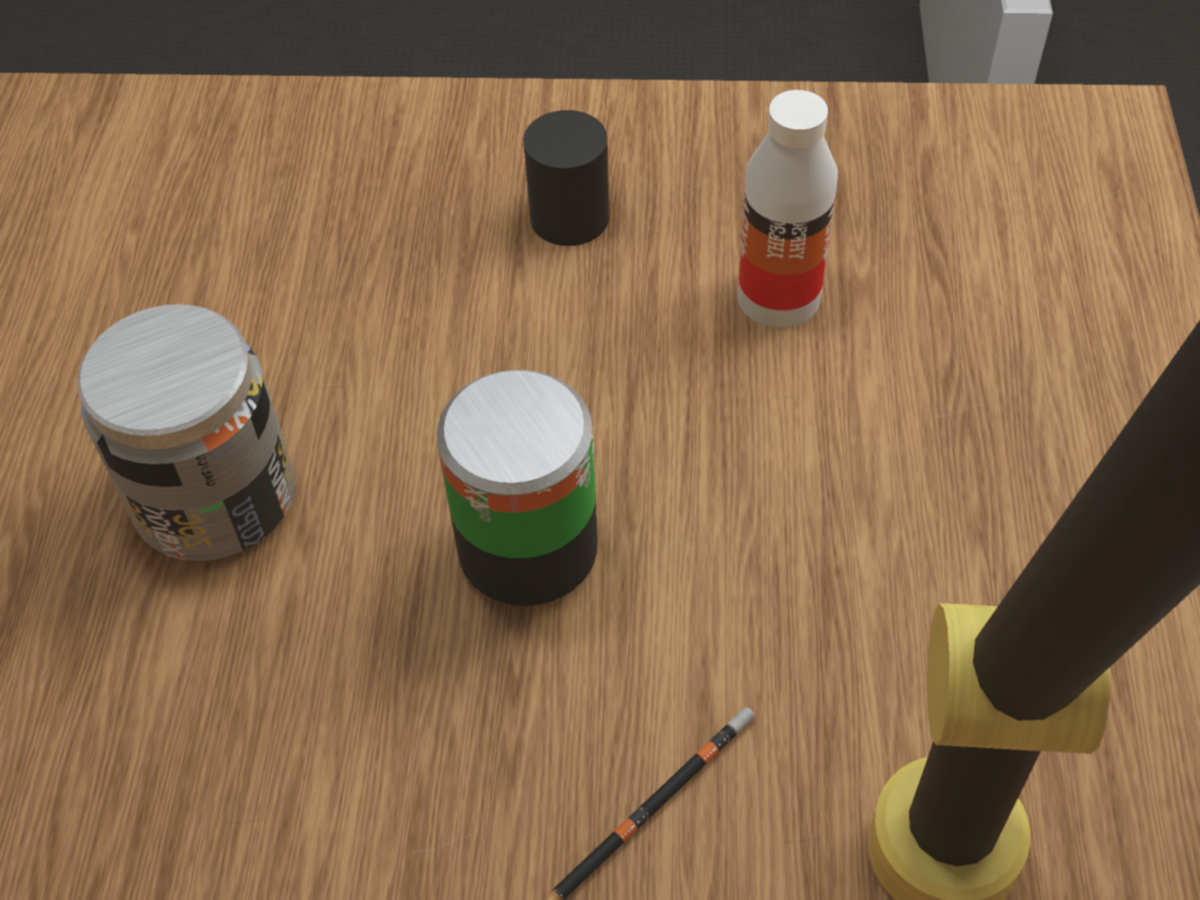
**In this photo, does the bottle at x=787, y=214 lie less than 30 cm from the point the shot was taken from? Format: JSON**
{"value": false}

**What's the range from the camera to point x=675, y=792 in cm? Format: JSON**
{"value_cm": 72.3}

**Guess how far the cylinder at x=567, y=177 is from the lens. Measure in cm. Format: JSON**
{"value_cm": 89.3}

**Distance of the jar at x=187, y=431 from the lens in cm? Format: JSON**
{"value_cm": 72.4}

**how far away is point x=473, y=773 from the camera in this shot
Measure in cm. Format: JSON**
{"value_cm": 73.5}

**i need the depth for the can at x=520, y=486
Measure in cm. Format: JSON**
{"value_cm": 70.2}

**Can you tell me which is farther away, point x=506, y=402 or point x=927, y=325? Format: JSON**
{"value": "point x=927, y=325"}

